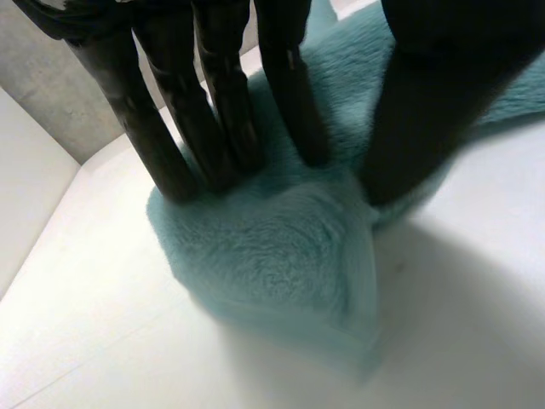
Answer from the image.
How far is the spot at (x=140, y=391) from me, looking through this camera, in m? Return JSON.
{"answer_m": 0.144}
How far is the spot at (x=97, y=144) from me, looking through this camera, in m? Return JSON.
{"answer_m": 0.634}
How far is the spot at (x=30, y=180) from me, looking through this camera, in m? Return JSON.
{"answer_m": 0.475}
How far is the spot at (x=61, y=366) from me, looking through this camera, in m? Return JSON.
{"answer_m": 0.188}
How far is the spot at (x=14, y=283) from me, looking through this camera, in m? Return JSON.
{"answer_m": 0.343}
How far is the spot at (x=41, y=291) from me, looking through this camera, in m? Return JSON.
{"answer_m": 0.286}
